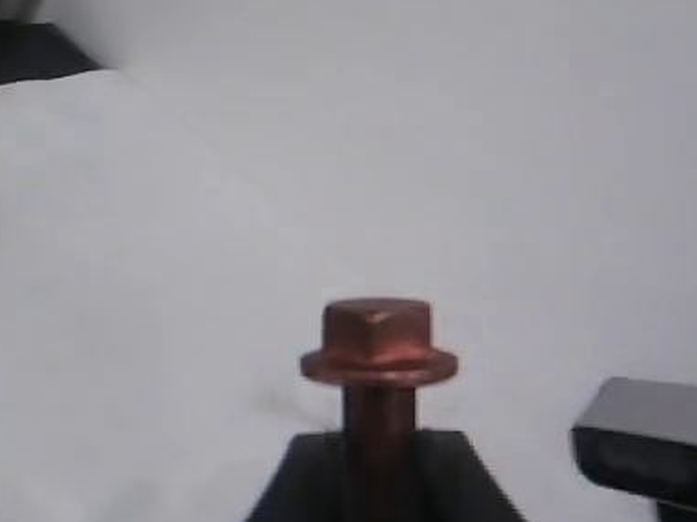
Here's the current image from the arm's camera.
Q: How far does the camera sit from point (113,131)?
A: 736 mm from the camera.
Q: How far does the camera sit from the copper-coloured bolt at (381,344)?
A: 109 mm from the camera.
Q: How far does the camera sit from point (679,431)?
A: 249 mm from the camera.
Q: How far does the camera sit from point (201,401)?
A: 549 mm from the camera.
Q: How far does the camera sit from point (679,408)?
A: 258 mm from the camera.
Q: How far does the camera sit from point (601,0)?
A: 561 mm from the camera.
